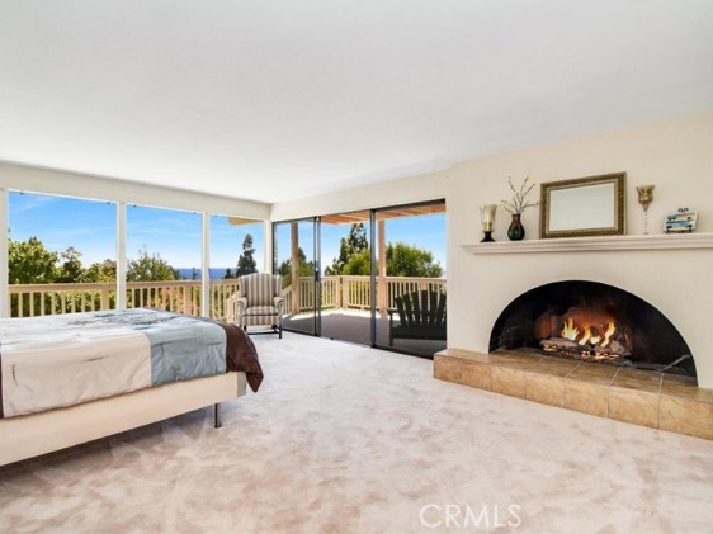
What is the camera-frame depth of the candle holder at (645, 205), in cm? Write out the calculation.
Edge pixels: (650, 184), (644, 234)
Actual span across the view ≈ 39.9 cm
Apparent span = √((650 - 644)² + (234 - 184)²) = 50 px
Focal length ≈ 360 px
Distance = focal length · actual span / apparent span = 360 · 39.9 / 50 = 287.3 cm
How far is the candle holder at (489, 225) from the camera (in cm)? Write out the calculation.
Edge pixels: (488, 204), (488, 242)
Actual span across the view ≈ 38.3 cm
Apparent span = 242 - 204 = 38 px
Distance = focal length · actual span / apparent span = 360 · 38.3 / 38 = 362.8 cm
